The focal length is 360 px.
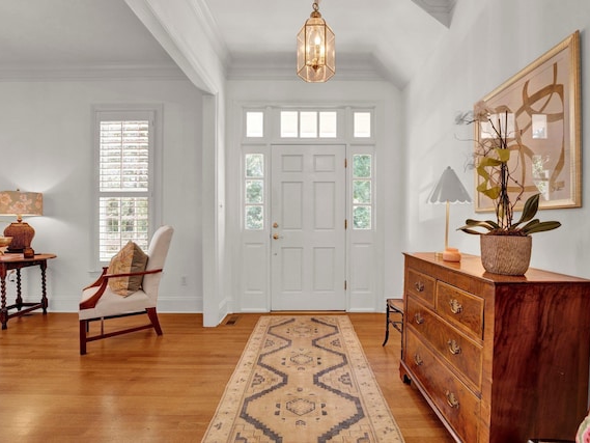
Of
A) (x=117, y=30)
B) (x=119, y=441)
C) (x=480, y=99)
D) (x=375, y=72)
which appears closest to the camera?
(x=119, y=441)

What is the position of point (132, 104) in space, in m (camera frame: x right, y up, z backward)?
(-2.01, 1.45, -4.55)

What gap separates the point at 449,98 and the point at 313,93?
1.93 meters

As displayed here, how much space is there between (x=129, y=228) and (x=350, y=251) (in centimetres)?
277

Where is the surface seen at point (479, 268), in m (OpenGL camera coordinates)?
(0.94, -0.24, -1.79)

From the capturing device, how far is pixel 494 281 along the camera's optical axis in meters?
1.40

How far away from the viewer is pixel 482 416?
1469 millimetres

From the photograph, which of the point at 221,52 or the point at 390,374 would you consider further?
the point at 221,52

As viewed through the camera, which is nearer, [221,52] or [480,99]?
[480,99]

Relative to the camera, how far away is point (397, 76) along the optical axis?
13.6 feet

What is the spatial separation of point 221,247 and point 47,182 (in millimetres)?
2396

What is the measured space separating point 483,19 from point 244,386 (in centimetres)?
298

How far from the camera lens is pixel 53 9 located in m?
3.41

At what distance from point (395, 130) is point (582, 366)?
3.49 m

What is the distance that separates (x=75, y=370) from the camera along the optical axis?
2.87 metres

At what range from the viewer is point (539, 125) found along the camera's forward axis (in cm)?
176

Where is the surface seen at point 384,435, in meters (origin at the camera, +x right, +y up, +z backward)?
(0.49, -1.16, -1.93)

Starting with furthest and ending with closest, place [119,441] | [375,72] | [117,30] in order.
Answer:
[375,72] → [117,30] → [119,441]

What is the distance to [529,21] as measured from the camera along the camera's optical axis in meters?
1.87

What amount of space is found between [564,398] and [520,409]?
0.19 meters

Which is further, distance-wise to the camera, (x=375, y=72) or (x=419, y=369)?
(x=375, y=72)

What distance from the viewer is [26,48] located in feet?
13.7

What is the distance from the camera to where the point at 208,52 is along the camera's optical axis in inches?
145
